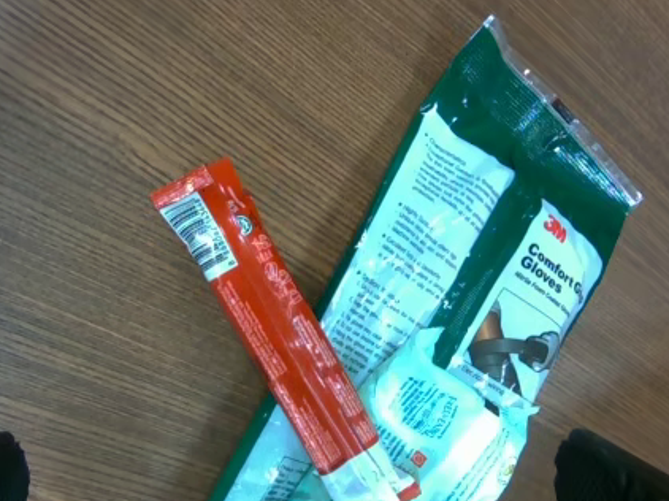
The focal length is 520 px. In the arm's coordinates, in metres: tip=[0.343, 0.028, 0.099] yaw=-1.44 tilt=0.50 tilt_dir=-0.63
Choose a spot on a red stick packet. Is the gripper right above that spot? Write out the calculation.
Red stick packet: at (278, 335)
Going straight down, the gripper lands at: (189, 337)
Gap right in the image ≈ 0.029 m
Gap up in the image ≈ 0.003 m
Image right, in the arm's axes = (cos(yaw), sin(yaw)) = (cos(-1.44), sin(-1.44)) = (0.130, -0.991)
Image up, in the arm's axes = (-sin(yaw), cos(yaw)) = (0.991, 0.130)
Move = gap right × image right + gap up × image up = 0.029 × (0.130, -0.991) + 0.003 × (0.991, 0.130) = (0.007, -0.028) m
Target = tip + move = (0.343, 0.028) + (0.007, -0.028) = (0.350, 0.000) m
Length of the move = √(0.007² + (-0.028)²) = 0.029 m
Lined up (within 0.02 m)? 0.029 ≥ 0.02, so no
